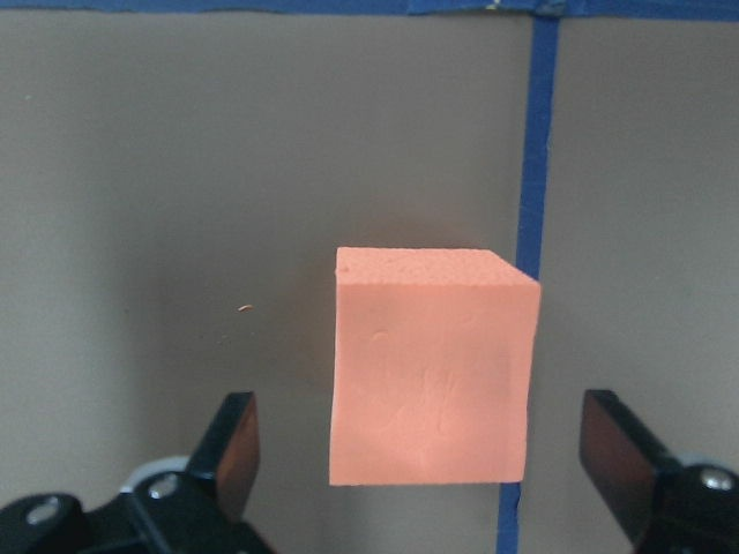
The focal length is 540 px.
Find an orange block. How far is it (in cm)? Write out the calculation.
Pixel: (437, 323)
Endpoints: (335, 364), (529, 371)
Size in pixels = sqrt((529 - 335)^2 + (371 - 364)^2) = 194 px
True size: about 5.7 cm
Depth = focal length * true size / size in pixels = 540 * 5.7 / 194 = 15.9 cm
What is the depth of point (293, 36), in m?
0.192
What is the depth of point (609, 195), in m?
0.212
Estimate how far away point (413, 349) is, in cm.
15.5
